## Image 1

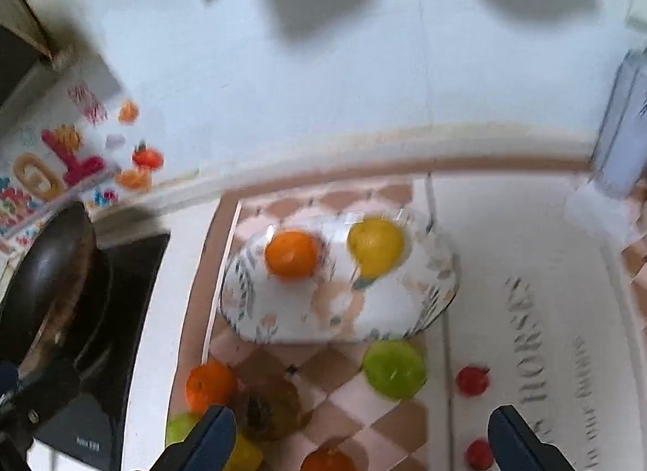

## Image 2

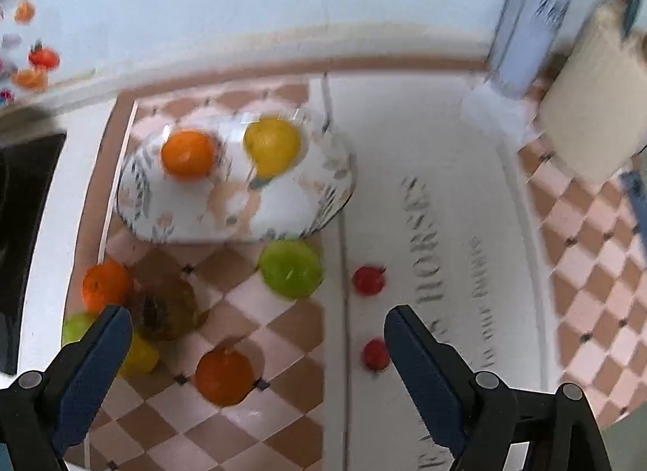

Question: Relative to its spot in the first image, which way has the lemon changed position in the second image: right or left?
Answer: left

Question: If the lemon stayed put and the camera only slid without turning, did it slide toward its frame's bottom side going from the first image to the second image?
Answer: yes

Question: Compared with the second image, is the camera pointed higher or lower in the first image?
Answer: higher

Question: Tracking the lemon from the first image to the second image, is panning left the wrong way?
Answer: no

